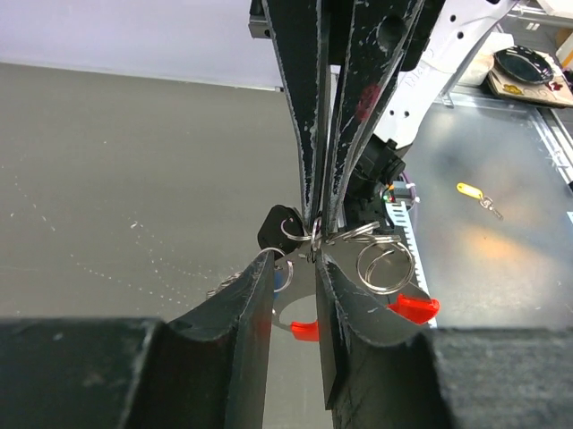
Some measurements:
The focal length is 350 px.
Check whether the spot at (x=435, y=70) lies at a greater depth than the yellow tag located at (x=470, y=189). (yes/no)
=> No
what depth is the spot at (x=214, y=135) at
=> 628 mm
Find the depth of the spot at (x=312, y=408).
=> 425 mm
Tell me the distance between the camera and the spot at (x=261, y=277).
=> 111 mm
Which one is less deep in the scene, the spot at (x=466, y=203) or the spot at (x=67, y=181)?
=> The spot at (x=67, y=181)
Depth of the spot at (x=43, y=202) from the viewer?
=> 505 mm
